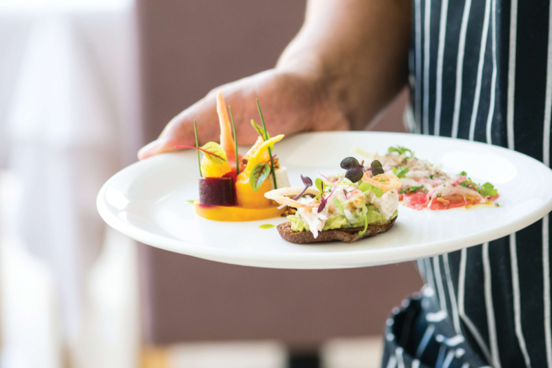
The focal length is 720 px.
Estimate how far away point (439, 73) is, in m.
0.626
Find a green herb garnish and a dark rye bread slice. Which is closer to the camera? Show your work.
Green herb garnish: at (269, 148), depth ≈ 51.7 cm
Dark rye bread slice: at (334, 233), depth ≈ 45.2 cm
Comparison: 45.2 < 51.7
Closer to the camera: dark rye bread slice
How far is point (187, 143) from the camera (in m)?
0.603
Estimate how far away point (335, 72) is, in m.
0.694
